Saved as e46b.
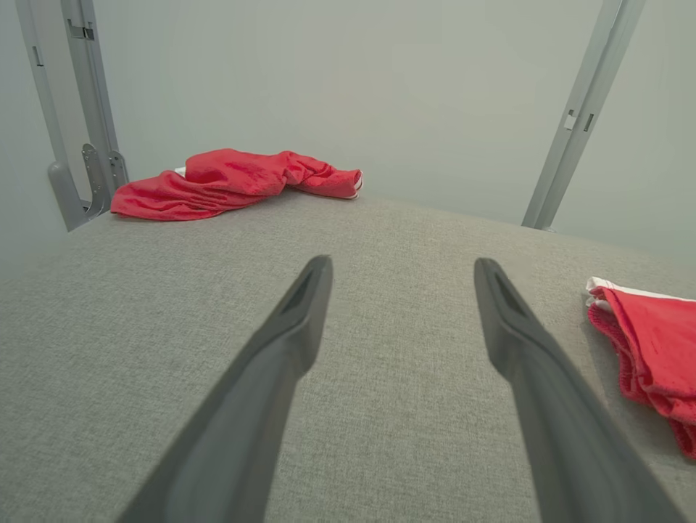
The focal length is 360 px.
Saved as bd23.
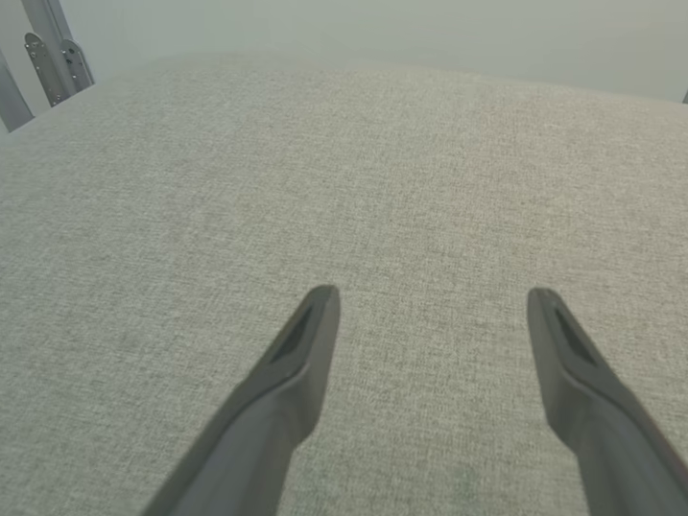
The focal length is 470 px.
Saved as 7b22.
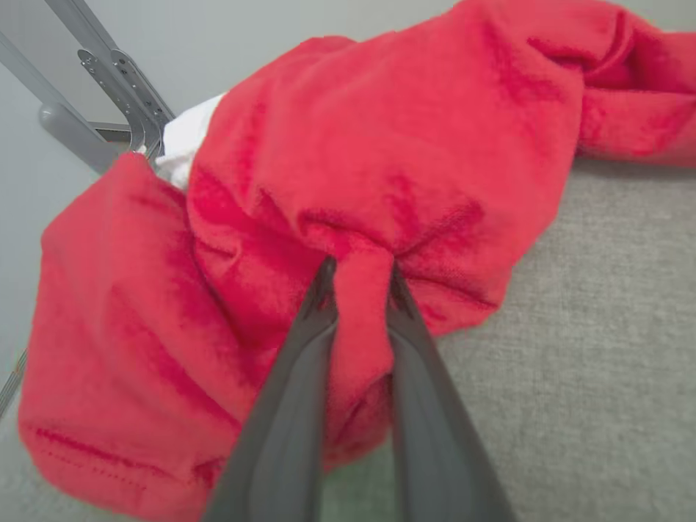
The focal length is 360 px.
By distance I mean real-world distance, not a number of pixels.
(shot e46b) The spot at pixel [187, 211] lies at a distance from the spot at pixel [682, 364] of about 17.4 in.
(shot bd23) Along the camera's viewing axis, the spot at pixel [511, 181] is 9.6 in out.
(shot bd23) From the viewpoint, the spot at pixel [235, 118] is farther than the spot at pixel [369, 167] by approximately 2.2 in.
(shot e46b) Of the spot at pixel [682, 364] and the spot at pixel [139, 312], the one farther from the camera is the spot at pixel [139, 312].
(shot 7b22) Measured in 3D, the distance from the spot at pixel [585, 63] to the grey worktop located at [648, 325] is 3.2 in.
